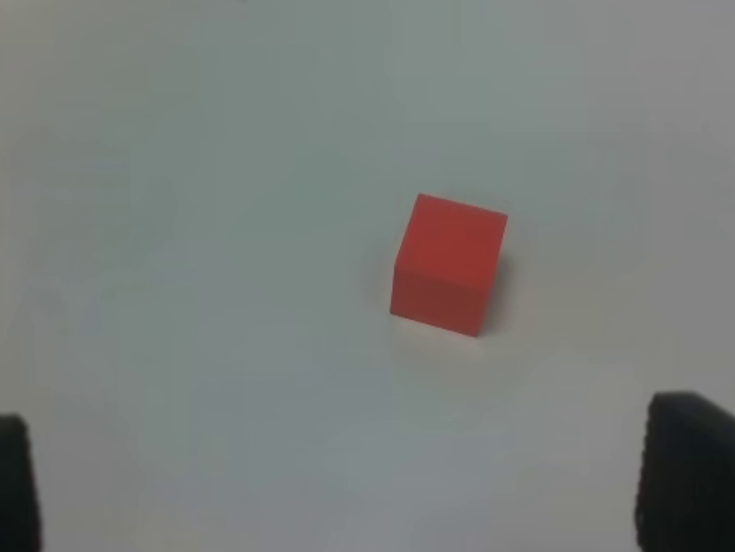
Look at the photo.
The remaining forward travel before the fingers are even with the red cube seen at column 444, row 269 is 23.4 cm.
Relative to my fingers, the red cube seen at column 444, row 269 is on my right.
